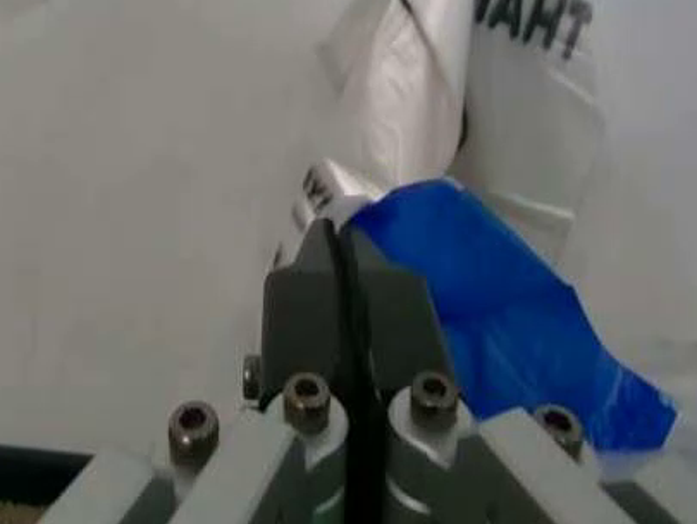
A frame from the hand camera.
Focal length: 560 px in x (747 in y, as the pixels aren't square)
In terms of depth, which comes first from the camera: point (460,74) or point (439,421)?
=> point (439,421)
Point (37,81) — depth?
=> 38.5 centimeters
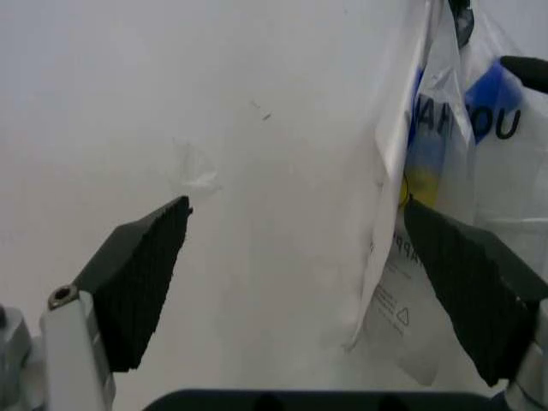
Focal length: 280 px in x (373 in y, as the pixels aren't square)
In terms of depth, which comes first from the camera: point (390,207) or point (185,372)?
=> point (390,207)
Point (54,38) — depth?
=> 34.5 centimeters
